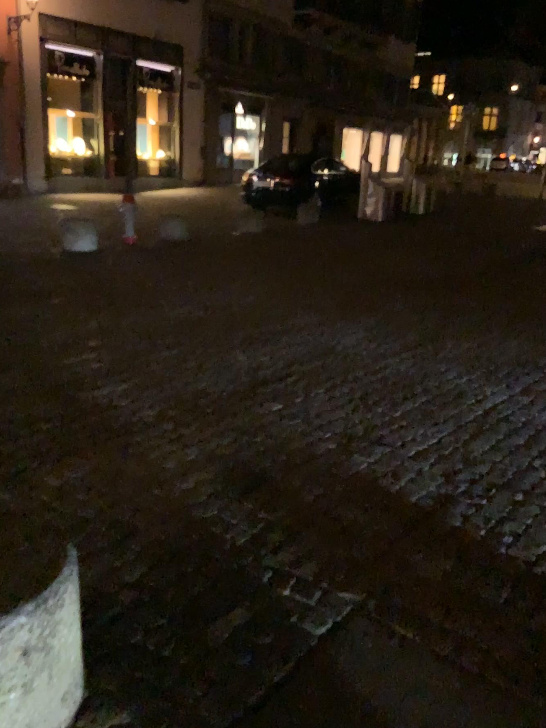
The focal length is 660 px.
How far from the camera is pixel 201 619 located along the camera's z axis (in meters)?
1.96

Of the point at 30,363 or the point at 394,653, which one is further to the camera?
the point at 30,363

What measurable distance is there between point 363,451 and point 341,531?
71 centimetres

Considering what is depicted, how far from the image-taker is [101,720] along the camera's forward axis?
5.29 ft

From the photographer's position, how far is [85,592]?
2.05 metres

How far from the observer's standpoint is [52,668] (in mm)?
1511

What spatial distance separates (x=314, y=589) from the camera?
2.14m

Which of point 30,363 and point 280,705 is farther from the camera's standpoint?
point 30,363

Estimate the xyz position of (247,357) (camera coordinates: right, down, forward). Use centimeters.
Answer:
(-17, -5, 441)

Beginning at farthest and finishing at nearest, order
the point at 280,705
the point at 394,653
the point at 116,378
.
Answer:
1. the point at 116,378
2. the point at 394,653
3. the point at 280,705

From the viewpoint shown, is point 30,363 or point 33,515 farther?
point 30,363

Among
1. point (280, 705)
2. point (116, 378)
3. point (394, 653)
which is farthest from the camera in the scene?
point (116, 378)

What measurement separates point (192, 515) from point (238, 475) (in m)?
0.38

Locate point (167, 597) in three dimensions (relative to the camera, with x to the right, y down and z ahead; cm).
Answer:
(-33, 73, 205)

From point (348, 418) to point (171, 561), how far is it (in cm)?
153

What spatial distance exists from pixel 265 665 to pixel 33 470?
56.1 inches

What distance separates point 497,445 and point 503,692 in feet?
5.38

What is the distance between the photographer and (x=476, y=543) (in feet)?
7.97

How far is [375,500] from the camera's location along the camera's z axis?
2.70m

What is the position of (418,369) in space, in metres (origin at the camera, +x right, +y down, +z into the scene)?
(0.96, 0.04, 4.32)

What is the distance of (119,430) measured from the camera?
10.6 feet

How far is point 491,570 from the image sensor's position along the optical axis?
2.28 meters

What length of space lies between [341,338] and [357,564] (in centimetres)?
279
